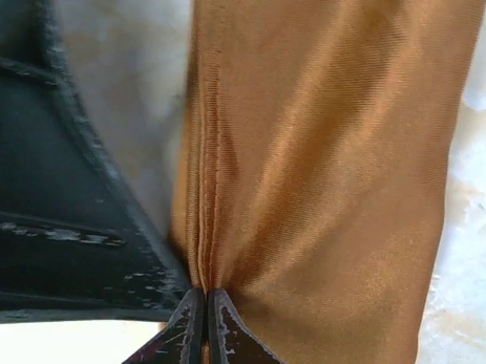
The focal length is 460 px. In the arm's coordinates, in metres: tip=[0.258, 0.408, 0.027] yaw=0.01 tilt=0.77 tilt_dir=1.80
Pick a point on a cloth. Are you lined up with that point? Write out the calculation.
Cloth: at (329, 62)
Where the gripper would land if lowered straight down: (212, 292)
Error right in the picture: about 0.036 m
Error up in the picture: about 0.075 m
Picture right, in the arm's axes = (cos(yaw), sin(yaw)) = (cos(0.01), sin(0.01)) = (1.000, 0.010)
Picture up, in the arm's axes = (-sin(yaw), cos(yaw)) = (-0.010, 1.000)
Move = error right * picture right + error up * picture up = 0.036 * (1.000, 0.010) + 0.075 * (-0.010, 1.000) = (0.035, 0.075) m
Goal = tip + move = (0.258, 0.408) + (0.035, 0.075) = (0.293, 0.483) m
Length of the move = sqrt(0.035^2 + 0.075^2) = 0.083 m
Lined up (within 0.02 m)? 0.083 >= 0.02, so no
